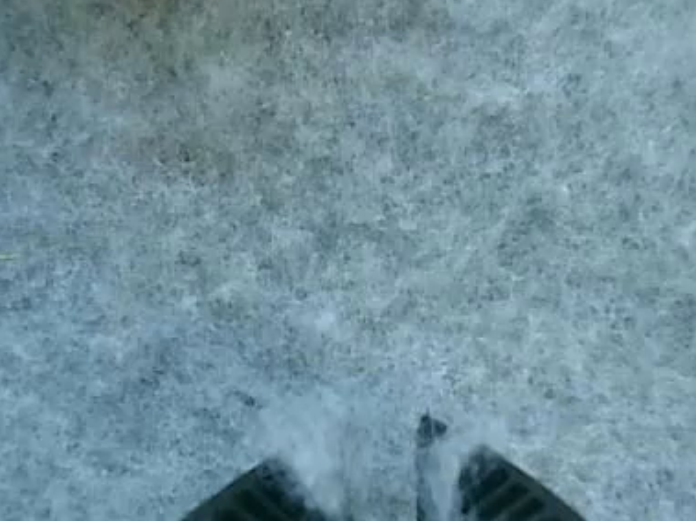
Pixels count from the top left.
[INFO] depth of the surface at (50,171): 0.144 m
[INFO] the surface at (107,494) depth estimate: 0.137 m
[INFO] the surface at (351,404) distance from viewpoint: 0.134 m
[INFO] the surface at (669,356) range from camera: 0.128 m
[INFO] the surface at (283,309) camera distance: 0.137 m
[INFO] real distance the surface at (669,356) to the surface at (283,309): 0.062 m
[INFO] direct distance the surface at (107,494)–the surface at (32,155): 0.059 m
